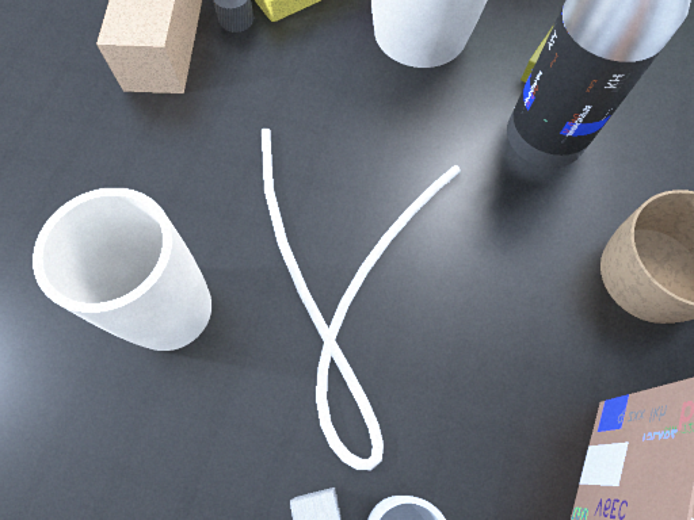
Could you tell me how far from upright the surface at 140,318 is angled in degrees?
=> 1
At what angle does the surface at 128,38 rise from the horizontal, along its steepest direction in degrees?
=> 2
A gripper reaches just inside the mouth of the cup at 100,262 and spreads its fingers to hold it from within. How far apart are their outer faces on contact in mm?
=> 51
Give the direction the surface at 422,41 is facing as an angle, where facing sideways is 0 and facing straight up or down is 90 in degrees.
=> 7
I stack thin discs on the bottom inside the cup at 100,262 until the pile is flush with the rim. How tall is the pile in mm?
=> 89
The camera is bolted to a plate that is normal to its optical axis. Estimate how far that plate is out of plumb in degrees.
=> 68
